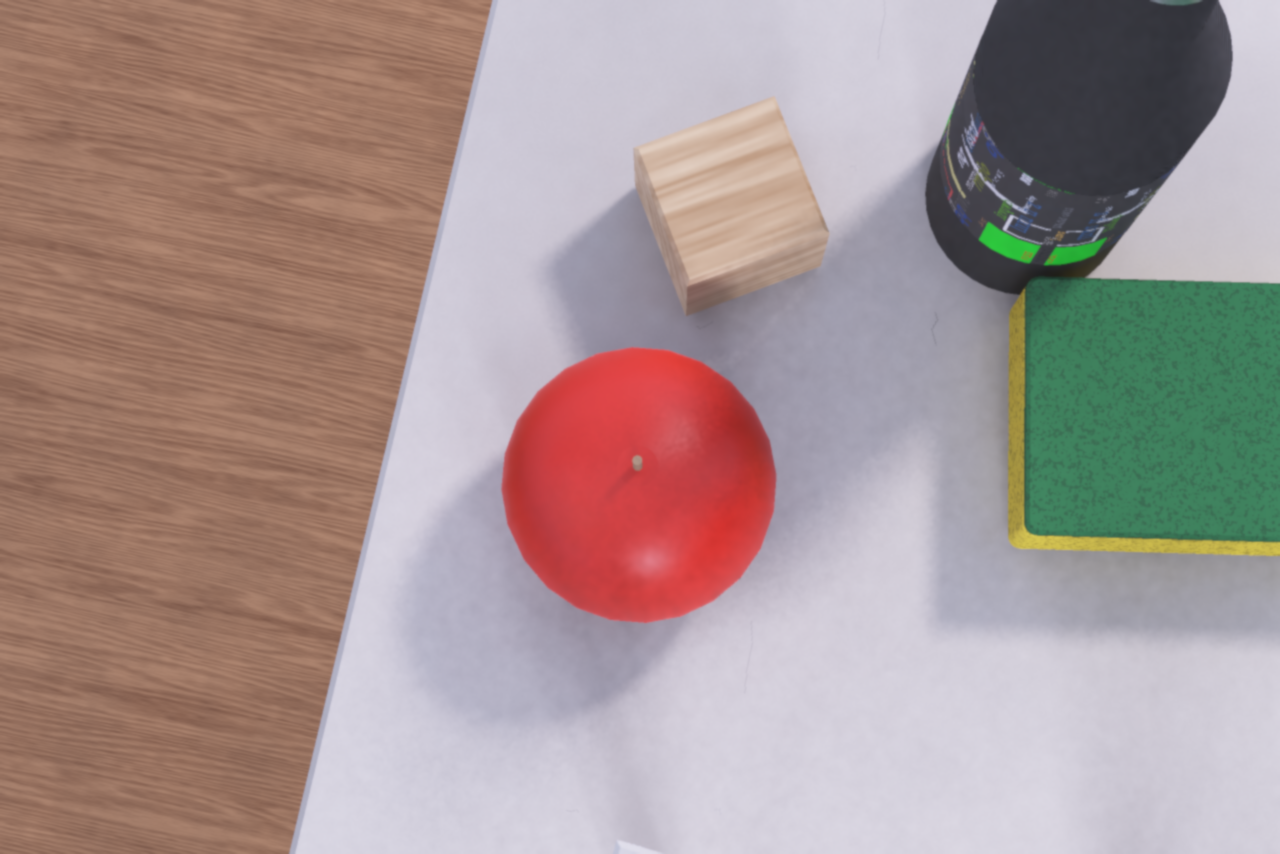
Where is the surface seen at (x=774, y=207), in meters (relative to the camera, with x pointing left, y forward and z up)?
(-0.038, 0.678, 0.062)

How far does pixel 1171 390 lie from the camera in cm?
67.3

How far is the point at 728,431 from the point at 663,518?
0.101ft

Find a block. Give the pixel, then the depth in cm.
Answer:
(730, 205), 67.8 cm

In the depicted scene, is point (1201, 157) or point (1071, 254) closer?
point (1071, 254)

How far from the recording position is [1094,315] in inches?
26.63

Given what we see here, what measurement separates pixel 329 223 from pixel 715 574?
104.3 centimetres

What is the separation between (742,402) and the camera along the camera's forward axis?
0.662 meters

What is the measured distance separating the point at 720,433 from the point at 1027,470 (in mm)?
90

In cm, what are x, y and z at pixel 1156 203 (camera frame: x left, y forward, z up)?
(-15.4, 72.1, 6.7)

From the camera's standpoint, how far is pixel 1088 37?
0.545 metres

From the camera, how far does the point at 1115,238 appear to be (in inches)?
26.37

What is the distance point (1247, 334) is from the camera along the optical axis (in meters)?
0.675

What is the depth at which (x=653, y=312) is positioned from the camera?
71.7 cm

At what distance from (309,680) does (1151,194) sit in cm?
106.2

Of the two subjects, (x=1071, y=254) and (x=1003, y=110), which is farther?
(x=1071, y=254)

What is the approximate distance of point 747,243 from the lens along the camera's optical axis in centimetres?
67.7

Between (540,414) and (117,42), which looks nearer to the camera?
(540,414)
